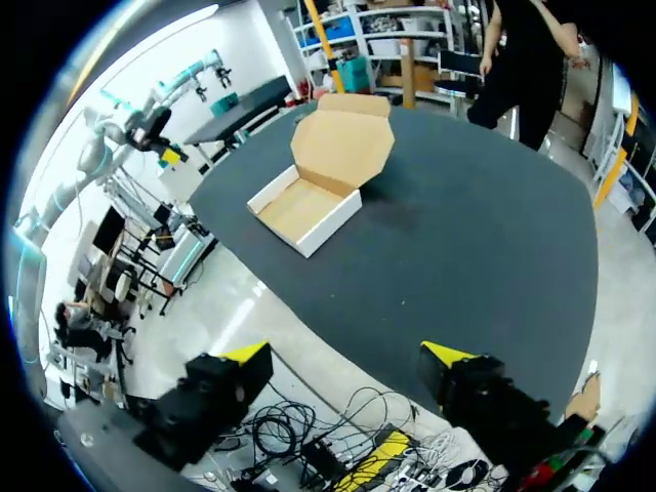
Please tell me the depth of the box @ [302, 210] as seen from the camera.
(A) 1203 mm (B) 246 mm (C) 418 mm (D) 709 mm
C
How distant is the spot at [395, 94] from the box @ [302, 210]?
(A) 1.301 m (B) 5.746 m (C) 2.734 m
C
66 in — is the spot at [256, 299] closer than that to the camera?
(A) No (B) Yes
B
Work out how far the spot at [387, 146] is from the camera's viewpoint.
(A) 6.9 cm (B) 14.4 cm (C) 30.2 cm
C
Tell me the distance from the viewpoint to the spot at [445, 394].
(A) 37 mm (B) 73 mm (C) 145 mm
B
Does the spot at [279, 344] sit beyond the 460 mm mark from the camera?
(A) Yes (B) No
A
